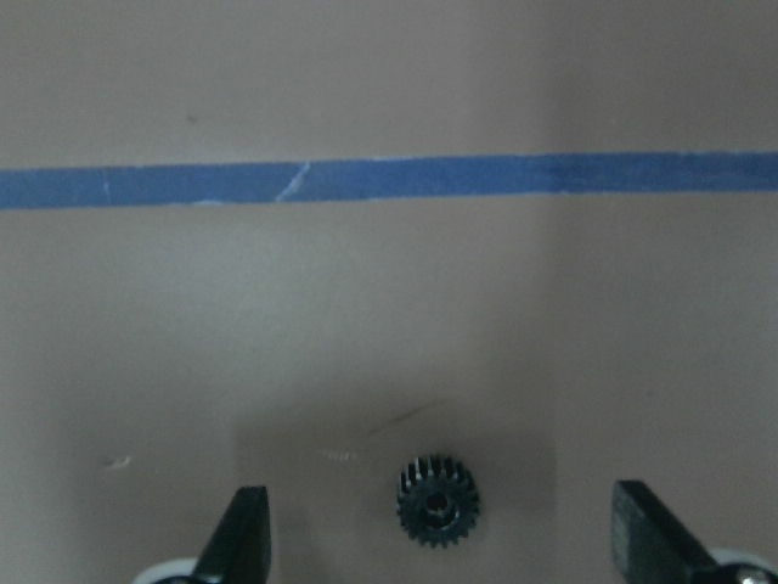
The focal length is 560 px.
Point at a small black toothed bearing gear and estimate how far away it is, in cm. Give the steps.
Position in the image: (435, 489)
Endpoints: (437, 455), (437, 544)
Apparent size = 544 - 455 = 89 px
Real size: about 2.3 cm
Depth = focal length * real size / apparent size = 560 * 2.3 / 89 = 14.5 cm
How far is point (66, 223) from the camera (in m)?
0.145
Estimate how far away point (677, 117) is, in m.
0.142
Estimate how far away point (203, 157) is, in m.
0.143
